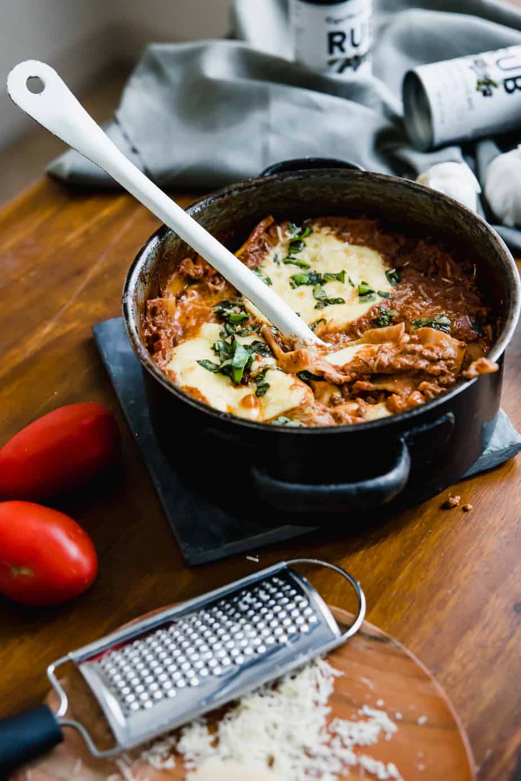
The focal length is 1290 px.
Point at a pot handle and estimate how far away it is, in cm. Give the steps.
Pixel: (336, 491)
Edges: (263, 497), (407, 479)
Span in pixels = sqrt((407 - 263)**2 + (497 - 479)**2) = 145 px
Physical span ~ 7.6 cm
Depth = focal length * physical span / span in pixels = 1290 * 7.6 / 145 = 67.6 cm
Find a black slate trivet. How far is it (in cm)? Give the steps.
Pixel: (172, 491)
Edges: (92, 329), (233, 554)
Span in pixels = sqrt((233 - 92)**2 + (554 - 329)**2) = 266 px
Physical span ~ 15.8 cm
Depth = focal length * physical span / span in pixels = 1290 * 15.8 / 266 = 76.6 cm
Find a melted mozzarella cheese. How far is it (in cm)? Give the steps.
Pixel: (323, 263)
Edges: (257, 269), (389, 282)
Span in pixels = sqrt((389 - 257)**2 + (282 - 269)**2) = 133 px
Physical span ~ 8.6 cm
Depth = focal length * physical span / span in pixels = 1290 * 8.6 / 133 = 83.4 cm
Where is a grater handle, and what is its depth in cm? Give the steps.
Pixel: (350, 582)
Edges: (316, 558), (363, 619)
Span in pixels = sqrt((363 - 316)**2 + (619 - 558)**2) = 77 px
Physical span ~ 4.2 cm
Depth = focal length * physical span / span in pixels = 1290 * 4.2 / 77 = 70.4 cm
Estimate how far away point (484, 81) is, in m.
0.990
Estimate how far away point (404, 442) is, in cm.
67.8
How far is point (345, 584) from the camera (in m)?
0.732
